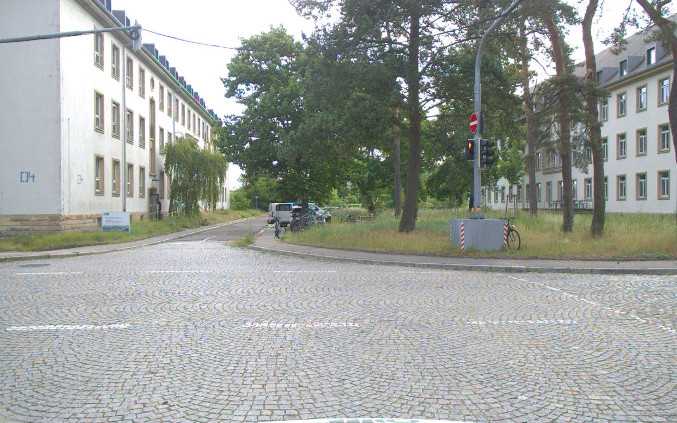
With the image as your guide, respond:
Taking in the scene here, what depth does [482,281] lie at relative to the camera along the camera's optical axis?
37.7 ft

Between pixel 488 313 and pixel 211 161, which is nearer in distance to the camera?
pixel 488 313

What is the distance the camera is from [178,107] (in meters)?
54.0

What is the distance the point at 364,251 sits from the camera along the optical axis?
19091 millimetres

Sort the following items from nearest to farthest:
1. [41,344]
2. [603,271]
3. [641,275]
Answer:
[41,344], [641,275], [603,271]

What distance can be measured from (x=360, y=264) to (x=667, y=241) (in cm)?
932

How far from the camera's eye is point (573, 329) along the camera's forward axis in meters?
7.20

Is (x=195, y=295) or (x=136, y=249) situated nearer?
(x=195, y=295)

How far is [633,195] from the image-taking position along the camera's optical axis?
1921 inches

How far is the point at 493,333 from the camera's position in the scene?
23.3 ft

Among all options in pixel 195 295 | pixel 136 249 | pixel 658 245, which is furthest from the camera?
pixel 136 249

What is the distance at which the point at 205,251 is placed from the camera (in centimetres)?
2026

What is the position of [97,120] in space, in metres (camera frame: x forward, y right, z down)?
(33.14, -14.38, -4.88)

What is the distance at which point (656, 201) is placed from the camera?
4560 cm

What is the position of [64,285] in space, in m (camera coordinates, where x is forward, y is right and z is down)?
(11.23, -5.51, 1.45)

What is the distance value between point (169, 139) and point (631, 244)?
138ft

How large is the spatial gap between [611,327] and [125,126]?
117 ft

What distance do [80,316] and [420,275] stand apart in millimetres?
7129

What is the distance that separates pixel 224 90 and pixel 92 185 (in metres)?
10.5

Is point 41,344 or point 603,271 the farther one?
point 603,271

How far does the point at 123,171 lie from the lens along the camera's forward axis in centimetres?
3708

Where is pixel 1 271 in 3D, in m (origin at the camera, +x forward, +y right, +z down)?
(14.28, -8.59, 1.51)

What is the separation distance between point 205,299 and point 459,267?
8083mm
